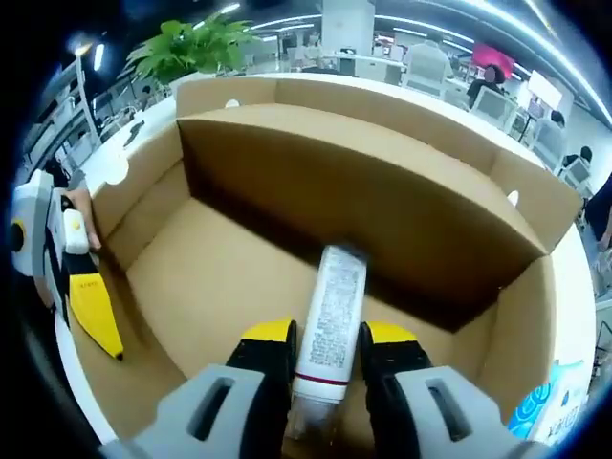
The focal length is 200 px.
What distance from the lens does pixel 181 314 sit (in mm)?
115

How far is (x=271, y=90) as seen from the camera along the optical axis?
0.21 m

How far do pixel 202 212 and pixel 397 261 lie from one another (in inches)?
7.03

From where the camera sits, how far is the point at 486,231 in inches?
2.63

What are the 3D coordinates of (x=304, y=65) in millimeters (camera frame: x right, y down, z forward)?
(-237, -2354, 2089)

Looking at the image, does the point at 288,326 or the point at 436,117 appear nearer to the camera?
the point at 288,326

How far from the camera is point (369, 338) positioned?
0.276ft

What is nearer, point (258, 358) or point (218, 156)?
point (258, 358)

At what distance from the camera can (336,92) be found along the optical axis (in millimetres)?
190

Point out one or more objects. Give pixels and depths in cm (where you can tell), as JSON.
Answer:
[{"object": "carton", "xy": [229, 277], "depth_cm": 13.6}, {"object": "white tube", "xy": [333, 296], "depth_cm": 9.8}, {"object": "potted plant", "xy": [197, 49]}, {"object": "open brown cardboard shoe box", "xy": [382, 220], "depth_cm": 9.8}]

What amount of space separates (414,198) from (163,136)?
20.1cm

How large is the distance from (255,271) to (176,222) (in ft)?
0.36

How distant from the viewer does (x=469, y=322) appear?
99mm

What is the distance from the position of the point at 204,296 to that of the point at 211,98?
19.2 centimetres

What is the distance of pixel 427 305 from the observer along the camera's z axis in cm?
12.4

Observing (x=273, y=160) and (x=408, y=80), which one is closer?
(x=273, y=160)

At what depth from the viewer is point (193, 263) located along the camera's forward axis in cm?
14.1

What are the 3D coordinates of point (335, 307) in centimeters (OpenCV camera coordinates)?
(0.7, 3.7, 9.5)
